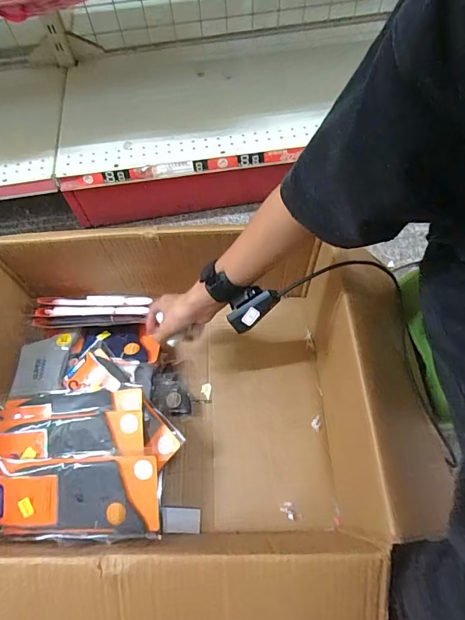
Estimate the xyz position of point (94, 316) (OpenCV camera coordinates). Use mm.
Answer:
(-243, 10, 697)

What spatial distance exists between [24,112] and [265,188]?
2.108ft

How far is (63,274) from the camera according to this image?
70.3cm

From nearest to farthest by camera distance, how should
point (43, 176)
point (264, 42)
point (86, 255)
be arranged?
point (86, 255), point (43, 176), point (264, 42)

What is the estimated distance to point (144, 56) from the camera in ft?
2.878

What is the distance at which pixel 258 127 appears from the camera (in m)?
0.758

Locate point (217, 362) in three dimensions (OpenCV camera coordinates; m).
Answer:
(-0.029, 0.096, 0.762)

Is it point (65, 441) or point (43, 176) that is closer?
point (65, 441)

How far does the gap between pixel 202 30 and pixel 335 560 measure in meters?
1.018

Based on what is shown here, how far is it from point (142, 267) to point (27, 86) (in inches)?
23.15

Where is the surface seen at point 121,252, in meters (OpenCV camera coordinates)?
(-0.187, -0.097, 0.657)

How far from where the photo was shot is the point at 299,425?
0.721 metres

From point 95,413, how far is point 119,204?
0.443m

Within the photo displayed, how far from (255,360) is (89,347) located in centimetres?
30.1

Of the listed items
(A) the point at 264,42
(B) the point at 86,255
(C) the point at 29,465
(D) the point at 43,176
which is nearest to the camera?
(C) the point at 29,465

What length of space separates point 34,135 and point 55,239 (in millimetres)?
586

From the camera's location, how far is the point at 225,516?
2.141 feet

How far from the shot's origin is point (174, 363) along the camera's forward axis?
749 millimetres

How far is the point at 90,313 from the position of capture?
0.704 m

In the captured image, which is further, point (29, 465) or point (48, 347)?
point (48, 347)

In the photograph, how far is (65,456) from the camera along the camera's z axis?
1.897ft

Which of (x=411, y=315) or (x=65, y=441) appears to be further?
(x=411, y=315)

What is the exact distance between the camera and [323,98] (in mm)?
955
